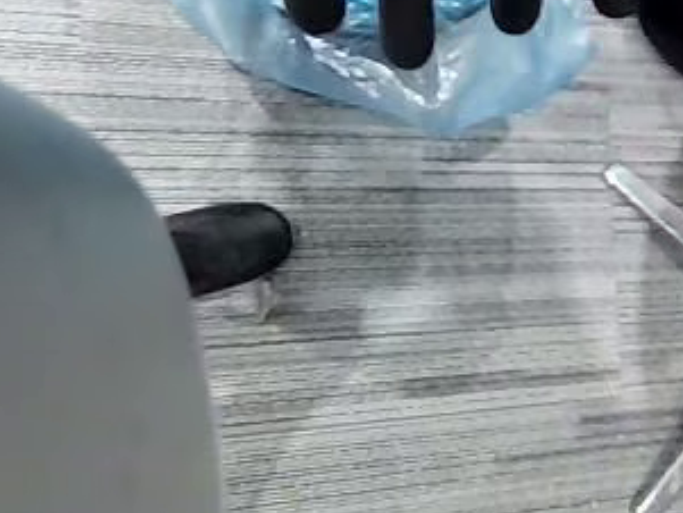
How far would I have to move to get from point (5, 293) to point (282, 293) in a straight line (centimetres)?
about 43.5 cm
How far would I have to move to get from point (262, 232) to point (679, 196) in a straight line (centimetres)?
about 40.4 cm
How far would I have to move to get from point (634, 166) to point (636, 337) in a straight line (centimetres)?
about 16.5 cm
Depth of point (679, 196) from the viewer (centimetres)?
about 63.6 cm
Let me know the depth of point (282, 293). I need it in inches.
about 23.2 in
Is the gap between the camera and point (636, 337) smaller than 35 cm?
no
